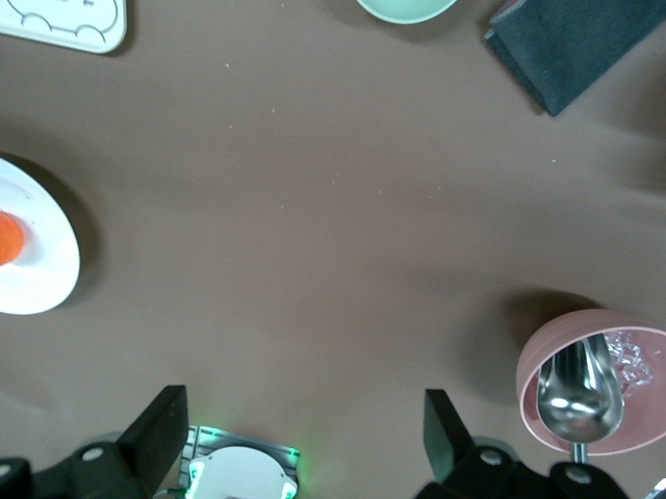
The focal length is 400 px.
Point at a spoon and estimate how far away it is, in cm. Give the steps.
Pixel: (593, 378)
Endpoints: (540, 414), (620, 388)
Apparent span = √((620 - 540)² + (414 - 388)²) = 84 px
True span ≈ 9.9 cm
Depth = focal length · true span / apparent span = 400 · 9.9 / 84 = 47.1 cm
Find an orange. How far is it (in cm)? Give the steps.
Pixel: (8, 238)
Endpoints: (13, 216), (13, 260)
Apparent span = 260 - 216 = 44 px
True span ≈ 5.6 cm
Depth = focal length · true span / apparent span = 400 · 5.6 / 44 = 50.9 cm
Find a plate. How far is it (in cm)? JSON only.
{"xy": [42, 269], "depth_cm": 53.7}
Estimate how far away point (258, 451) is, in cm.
66.4
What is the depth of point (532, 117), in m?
0.428
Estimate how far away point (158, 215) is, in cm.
50.6
